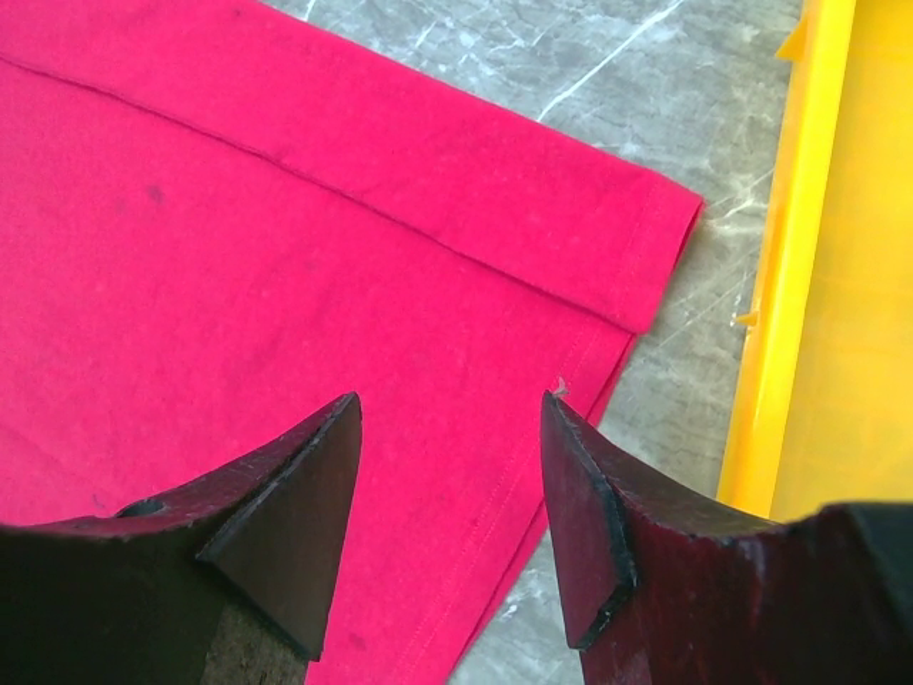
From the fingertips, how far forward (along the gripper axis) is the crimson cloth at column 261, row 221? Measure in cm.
around 14.7 cm

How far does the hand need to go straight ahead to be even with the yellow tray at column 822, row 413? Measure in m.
around 0.054 m

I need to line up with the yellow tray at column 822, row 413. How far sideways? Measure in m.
0.164 m right

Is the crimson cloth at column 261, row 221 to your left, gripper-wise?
yep

